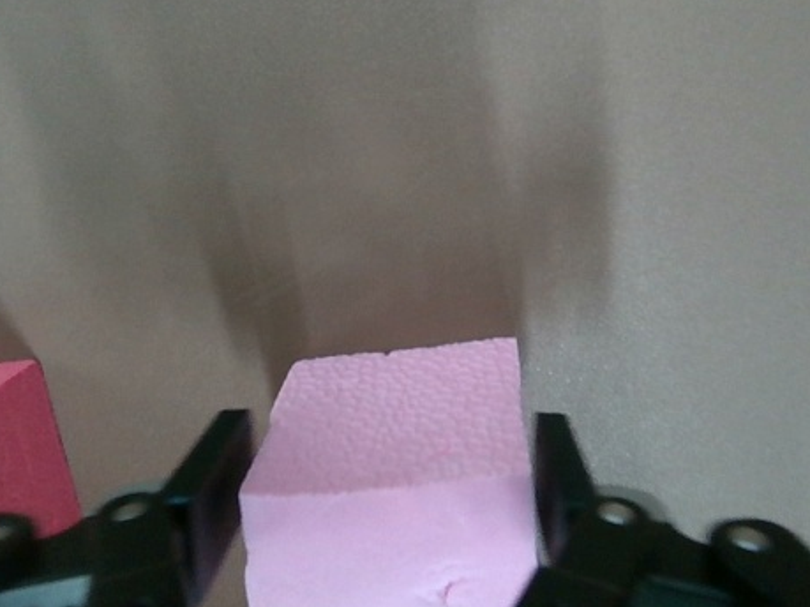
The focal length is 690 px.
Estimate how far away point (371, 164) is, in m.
0.171
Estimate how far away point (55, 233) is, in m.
0.180
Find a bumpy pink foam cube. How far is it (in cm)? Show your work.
Pixel: (387, 510)
Edge pixels: (240, 497), (529, 479)
Span in the image = sqrt((529 - 240)^2 + (497 - 479)^2) = 290 px
Real span: about 5.1 cm
Distance = focal length * real span / span in the image = 690 * 5.1 / 290 = 12.1 cm
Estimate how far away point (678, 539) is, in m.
0.098
